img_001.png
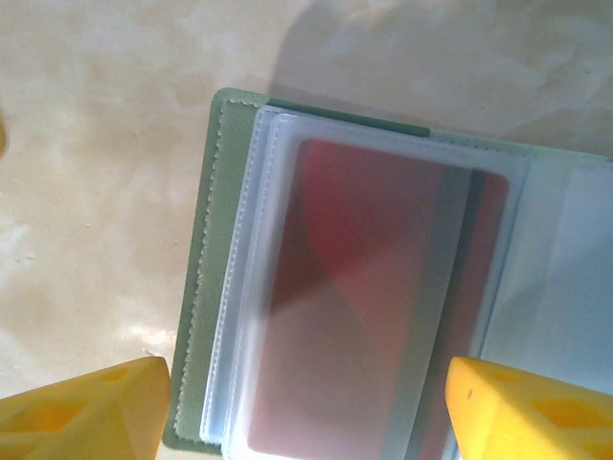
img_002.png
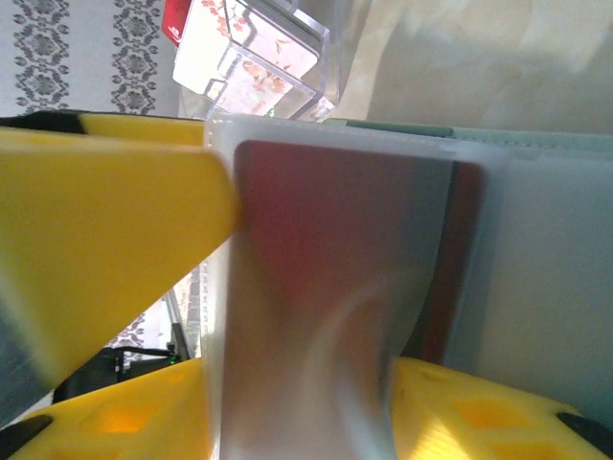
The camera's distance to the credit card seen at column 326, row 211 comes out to 7.5 centimeters.
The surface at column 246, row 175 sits 7.0 centimeters from the camera.
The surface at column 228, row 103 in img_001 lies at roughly 10.3 centimeters from the camera.
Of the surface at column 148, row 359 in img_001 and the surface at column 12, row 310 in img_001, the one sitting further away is the surface at column 12, row 310 in img_001.
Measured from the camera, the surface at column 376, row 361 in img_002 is 8.6 centimeters away.
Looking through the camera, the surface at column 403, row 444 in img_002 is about 8.5 centimeters away.
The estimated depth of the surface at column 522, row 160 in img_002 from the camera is 8.4 centimeters.
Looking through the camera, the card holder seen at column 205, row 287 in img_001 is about 10.9 centimeters away.
